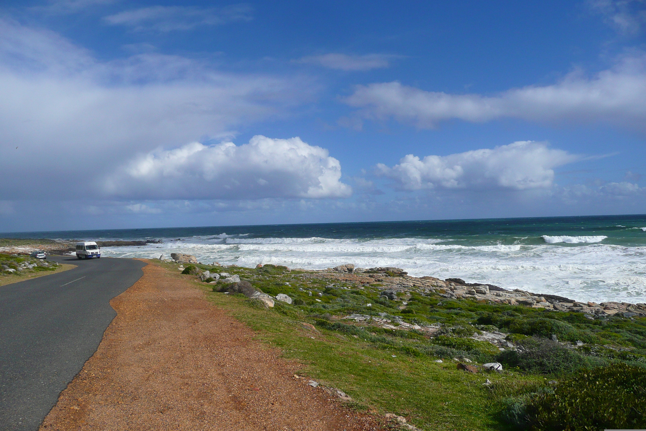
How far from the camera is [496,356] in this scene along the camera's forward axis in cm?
911

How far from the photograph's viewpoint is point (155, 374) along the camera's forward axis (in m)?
6.31

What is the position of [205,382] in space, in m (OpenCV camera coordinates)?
(-2.05, 2.92, 6.00)

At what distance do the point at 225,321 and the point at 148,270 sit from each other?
56.6 feet

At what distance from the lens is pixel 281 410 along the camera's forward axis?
507 cm

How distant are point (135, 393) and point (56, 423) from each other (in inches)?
42.8

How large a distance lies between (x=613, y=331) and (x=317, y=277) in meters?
19.0

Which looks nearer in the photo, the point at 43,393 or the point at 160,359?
the point at 43,393

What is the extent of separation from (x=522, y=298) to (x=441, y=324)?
1032 cm

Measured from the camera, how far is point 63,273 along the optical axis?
23.2 meters

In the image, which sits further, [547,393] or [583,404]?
[547,393]

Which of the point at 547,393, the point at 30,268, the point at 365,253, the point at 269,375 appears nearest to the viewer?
the point at 547,393

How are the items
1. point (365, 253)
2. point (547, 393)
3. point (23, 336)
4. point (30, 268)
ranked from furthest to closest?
point (365, 253), point (30, 268), point (23, 336), point (547, 393)

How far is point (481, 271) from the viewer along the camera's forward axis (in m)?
31.4

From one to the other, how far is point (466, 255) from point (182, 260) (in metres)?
32.3

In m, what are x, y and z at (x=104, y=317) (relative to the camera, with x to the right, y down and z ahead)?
(-6.65, 3.11, 10.41)

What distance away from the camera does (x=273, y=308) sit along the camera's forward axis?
13.4m

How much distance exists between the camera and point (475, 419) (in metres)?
4.96

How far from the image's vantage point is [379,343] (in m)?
10.0

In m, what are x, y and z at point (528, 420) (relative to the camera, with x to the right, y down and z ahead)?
(2.68, 2.67, 4.46)

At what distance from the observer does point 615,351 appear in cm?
1062

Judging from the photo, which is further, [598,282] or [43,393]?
[598,282]

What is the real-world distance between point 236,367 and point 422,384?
11.8 ft
